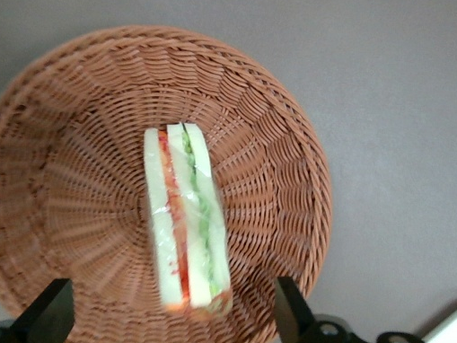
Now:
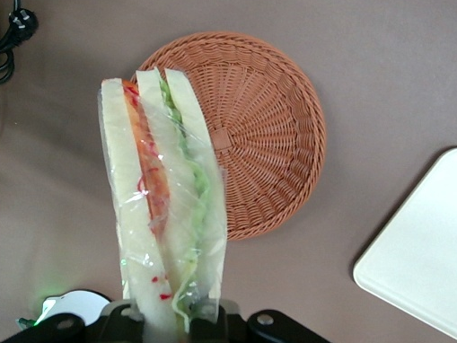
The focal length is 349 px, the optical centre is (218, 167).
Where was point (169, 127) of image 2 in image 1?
moved
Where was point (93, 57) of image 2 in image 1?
out of view
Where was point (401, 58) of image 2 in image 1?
[444, 162]
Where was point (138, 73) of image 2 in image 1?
moved
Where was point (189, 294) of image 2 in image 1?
moved
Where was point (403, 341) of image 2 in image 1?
out of view
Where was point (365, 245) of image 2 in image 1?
out of view
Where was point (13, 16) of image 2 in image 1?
out of view
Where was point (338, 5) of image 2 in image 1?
[383, 62]
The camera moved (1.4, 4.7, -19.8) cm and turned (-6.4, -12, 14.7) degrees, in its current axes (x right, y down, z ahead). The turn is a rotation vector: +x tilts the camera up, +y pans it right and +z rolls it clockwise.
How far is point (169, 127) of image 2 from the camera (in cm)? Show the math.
Match in image 1: it moved, so can't triangulate
Depth by eye ≈ 12.7 cm
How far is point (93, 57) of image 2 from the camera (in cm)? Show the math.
Match in image 1: out of view, so can't triangulate
Depth by eye ≈ 52.9 cm
